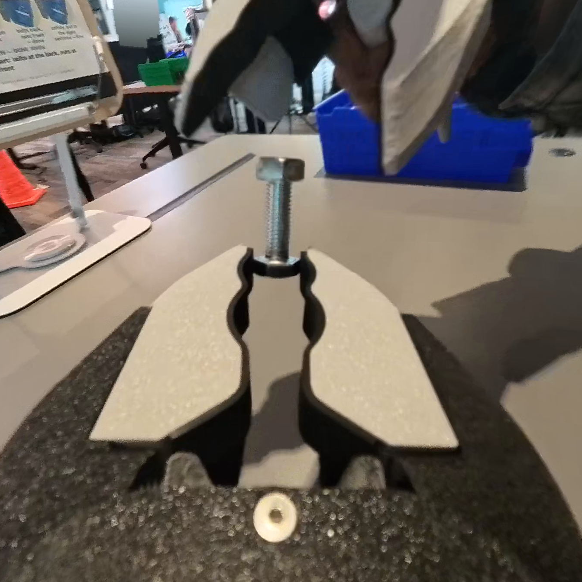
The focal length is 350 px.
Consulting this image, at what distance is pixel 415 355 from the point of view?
0.083 metres

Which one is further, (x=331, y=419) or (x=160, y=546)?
(x=331, y=419)

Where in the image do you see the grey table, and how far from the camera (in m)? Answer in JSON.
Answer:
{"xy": [426, 266], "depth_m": 0.353}

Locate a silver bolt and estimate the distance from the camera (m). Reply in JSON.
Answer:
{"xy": [278, 208], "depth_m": 0.124}

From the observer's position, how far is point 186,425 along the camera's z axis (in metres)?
0.066

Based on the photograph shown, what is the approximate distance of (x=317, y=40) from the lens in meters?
0.167

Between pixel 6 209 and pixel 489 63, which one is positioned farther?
pixel 6 209

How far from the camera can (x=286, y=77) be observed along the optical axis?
0.561 feet

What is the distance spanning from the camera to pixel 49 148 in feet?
13.827

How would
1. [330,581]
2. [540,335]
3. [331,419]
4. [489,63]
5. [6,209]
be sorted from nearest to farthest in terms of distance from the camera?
[330,581] → [331,419] → [489,63] → [540,335] → [6,209]

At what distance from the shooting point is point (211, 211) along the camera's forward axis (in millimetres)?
509

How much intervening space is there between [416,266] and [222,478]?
25.9 cm

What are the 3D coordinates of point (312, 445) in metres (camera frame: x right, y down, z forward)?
(0.004, 0.034, 0.078)

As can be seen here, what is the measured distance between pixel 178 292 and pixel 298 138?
758 mm

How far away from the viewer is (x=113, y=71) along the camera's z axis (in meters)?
0.431

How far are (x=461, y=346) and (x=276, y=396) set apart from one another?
14.4 cm

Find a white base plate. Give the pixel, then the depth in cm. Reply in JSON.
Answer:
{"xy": [43, 257], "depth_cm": 42.3}

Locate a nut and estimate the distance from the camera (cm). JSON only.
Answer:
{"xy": [276, 264], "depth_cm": 12.6}

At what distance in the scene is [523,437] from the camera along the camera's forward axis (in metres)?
0.068

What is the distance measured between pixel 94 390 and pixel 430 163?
0.529 meters

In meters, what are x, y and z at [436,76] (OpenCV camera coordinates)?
(0.040, -0.060, 0.096)

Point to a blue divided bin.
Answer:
(426, 150)
